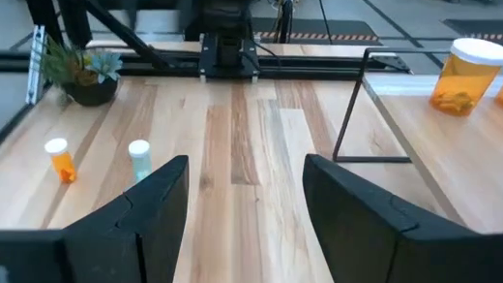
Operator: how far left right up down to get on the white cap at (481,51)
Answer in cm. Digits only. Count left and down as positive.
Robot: [-23.4, -0.9]
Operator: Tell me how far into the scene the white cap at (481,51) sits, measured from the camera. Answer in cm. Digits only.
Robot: 28.9
